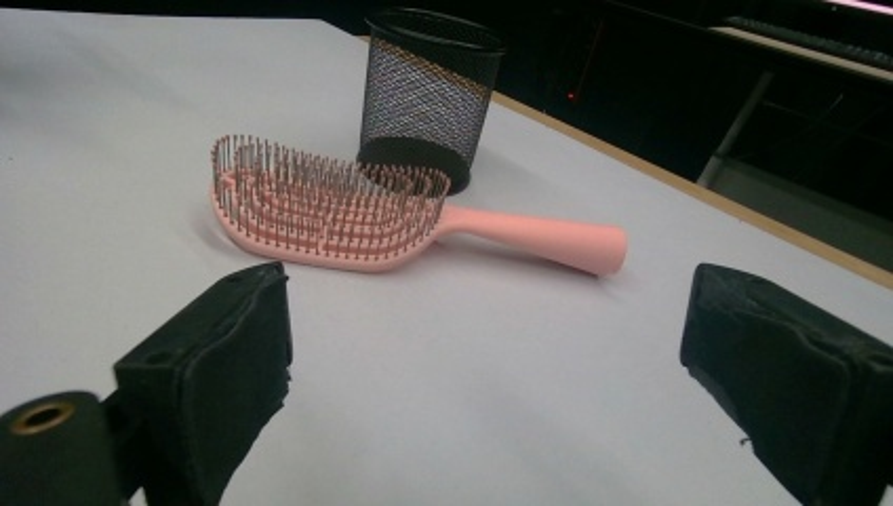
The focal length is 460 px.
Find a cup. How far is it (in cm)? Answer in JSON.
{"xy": [434, 51], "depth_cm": 25.2}
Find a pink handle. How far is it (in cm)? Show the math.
Position in the image: (582, 245)
Edge pixels: (439, 229), (625, 253)
Apparent size = √((625 − 439)² + (253 − 229)²) = 188 px
Real size ≈ 10.2 cm
Distance from the camera = focal length × real size / apparent size = 460 × 10.2 / 188 = 25.0 cm
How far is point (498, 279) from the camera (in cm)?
24.7
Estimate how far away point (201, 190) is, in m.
0.259
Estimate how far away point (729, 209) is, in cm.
44.4
